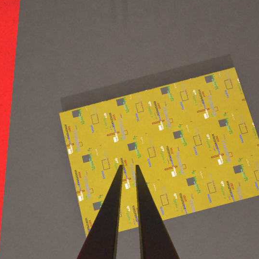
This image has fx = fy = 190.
Prompt: From the camera, how far is pixel (x=205, y=248)?
Response: 0.240 m

Prompt: What's the camera's distance to pixel (x=164, y=150)?
Response: 0.241 m

Prompt: How far from the camera would you say the book at (x=170, y=146) is?
Response: 0.242 m

Prompt: Say whether pixel (x=192, y=84) is located less than 0.11 m from the camera that shot this.
Response: no

